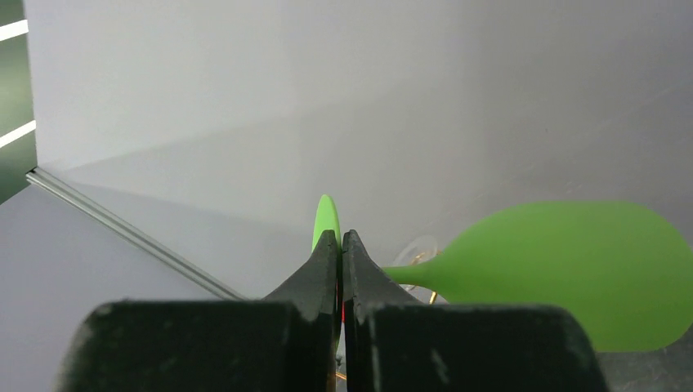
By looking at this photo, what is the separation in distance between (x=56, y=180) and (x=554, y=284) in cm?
107.3

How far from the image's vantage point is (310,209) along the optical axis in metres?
0.64

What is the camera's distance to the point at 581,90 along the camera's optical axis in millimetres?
371

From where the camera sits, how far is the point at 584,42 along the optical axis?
13.45 inches

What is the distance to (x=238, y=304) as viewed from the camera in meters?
0.04

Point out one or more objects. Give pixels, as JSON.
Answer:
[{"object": "green wine glass", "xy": [572, 270]}]

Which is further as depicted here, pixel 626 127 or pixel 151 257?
pixel 151 257

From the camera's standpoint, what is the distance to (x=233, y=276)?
92.3cm

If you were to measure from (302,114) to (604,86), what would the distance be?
1.187 ft

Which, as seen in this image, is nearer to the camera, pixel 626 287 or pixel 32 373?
pixel 626 287

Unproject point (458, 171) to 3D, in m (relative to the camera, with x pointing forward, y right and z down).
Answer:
(0.489, 0.157, -0.035)

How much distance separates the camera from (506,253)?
159 mm

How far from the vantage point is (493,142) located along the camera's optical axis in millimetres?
444

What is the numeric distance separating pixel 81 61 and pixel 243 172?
319 millimetres

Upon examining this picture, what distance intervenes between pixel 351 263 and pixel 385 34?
0.36 m

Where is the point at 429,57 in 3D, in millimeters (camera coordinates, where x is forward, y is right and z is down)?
(400, 96, -159)

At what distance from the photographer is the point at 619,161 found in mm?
406

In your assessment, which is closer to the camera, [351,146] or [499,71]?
[499,71]
